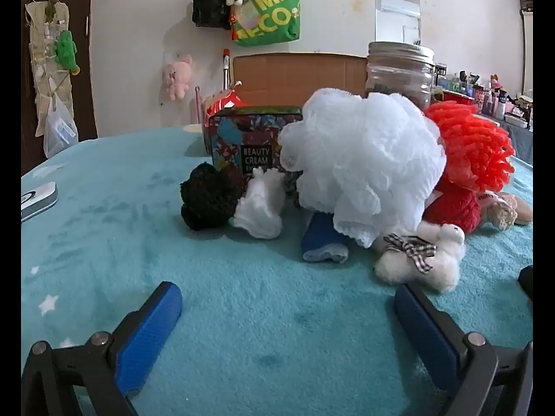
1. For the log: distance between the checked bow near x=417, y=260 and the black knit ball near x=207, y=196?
Approx. 11.7 centimeters.
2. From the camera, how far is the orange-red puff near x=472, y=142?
Approx. 12.1 centimeters.
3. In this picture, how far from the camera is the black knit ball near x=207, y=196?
Approx. 14.3 centimeters.
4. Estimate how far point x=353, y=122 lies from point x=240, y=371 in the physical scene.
Approx. 11.5 centimeters.
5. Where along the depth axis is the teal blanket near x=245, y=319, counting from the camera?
Approx. 10.2 centimeters.
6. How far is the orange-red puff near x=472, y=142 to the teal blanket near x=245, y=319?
Approx. 16.0 centimeters.
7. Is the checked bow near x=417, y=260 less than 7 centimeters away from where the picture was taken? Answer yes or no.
No.
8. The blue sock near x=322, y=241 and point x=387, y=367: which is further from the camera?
The blue sock near x=322, y=241.
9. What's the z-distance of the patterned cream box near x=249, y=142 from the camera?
Approx. 18.0 centimeters.
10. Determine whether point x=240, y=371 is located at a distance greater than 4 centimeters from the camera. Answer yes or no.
Yes.
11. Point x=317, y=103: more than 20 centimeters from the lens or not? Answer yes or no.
No.
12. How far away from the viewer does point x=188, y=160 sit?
Approx. 29.1 centimeters.
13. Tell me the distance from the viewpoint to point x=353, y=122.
Approx. 11.1 centimeters.
